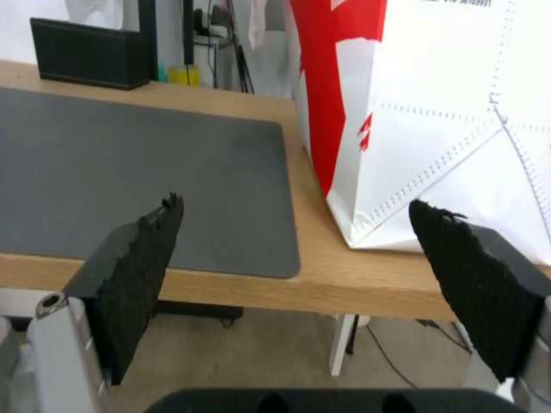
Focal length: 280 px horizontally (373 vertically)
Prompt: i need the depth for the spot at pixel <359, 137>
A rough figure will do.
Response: 23 cm from the camera.

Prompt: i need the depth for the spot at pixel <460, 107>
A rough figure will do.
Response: 21 cm from the camera.

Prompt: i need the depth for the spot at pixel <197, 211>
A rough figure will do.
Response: 28 cm from the camera.

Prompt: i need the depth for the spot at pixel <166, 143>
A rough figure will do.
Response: 40 cm from the camera.

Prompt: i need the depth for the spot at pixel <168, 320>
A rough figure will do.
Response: 122 cm from the camera.

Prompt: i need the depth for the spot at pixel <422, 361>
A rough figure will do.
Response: 127 cm from the camera.

